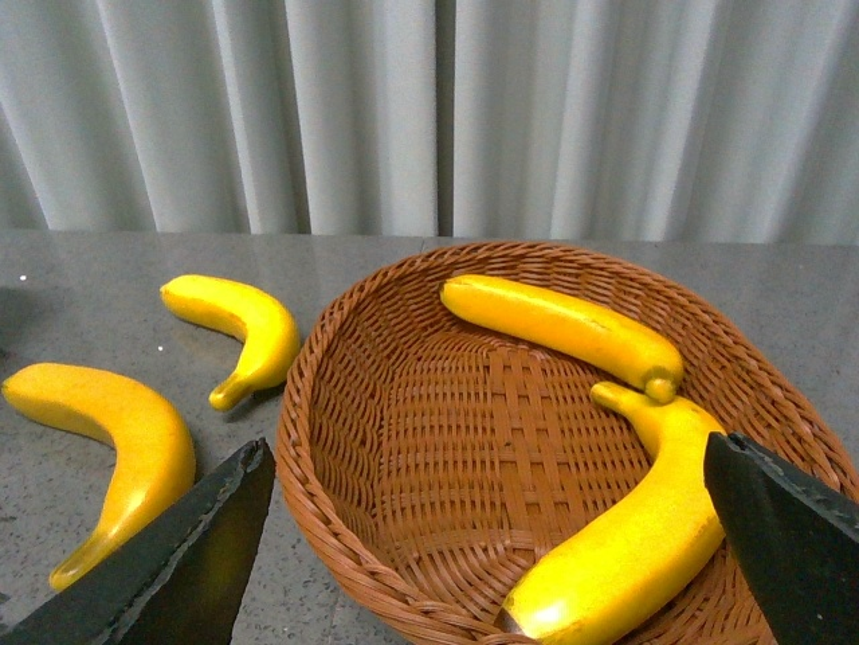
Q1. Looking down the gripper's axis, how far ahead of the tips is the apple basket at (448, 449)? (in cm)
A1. about 15.7 cm

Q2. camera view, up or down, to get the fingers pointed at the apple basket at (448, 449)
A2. down

